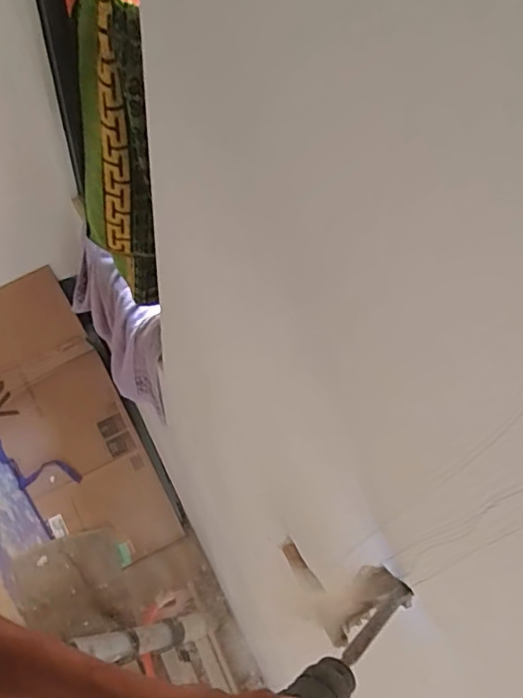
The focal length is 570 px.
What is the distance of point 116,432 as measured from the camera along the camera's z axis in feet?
6.939

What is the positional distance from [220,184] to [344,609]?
715mm

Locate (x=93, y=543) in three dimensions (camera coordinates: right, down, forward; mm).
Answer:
(-629, 725, 1967)

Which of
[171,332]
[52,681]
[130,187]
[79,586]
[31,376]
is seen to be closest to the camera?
[52,681]

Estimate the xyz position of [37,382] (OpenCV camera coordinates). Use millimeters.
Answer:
(-896, 136, 2142)

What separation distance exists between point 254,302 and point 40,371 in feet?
4.256

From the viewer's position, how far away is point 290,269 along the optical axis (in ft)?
3.631

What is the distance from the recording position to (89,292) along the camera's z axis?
1.751 metres

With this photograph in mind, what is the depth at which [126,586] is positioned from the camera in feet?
6.396

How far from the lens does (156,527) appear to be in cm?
200.7

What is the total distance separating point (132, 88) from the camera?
0.898 meters

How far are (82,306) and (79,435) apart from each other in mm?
580

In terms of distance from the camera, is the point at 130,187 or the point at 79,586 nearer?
the point at 130,187

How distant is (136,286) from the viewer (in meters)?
1.339

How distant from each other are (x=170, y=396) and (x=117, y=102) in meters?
0.768

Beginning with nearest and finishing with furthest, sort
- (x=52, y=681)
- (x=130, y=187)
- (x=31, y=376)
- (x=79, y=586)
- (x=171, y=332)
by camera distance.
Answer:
(x=52, y=681) < (x=130, y=187) < (x=171, y=332) < (x=79, y=586) < (x=31, y=376)

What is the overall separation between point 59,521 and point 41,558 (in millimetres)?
147

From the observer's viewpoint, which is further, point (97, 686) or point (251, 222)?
point (251, 222)

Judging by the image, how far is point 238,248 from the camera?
3.674ft

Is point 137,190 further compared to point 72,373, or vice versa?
point 72,373

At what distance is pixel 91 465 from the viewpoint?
2104mm

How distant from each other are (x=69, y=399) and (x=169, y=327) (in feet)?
3.224

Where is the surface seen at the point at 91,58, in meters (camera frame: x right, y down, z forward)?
(-0.272, -0.446, 0.908)
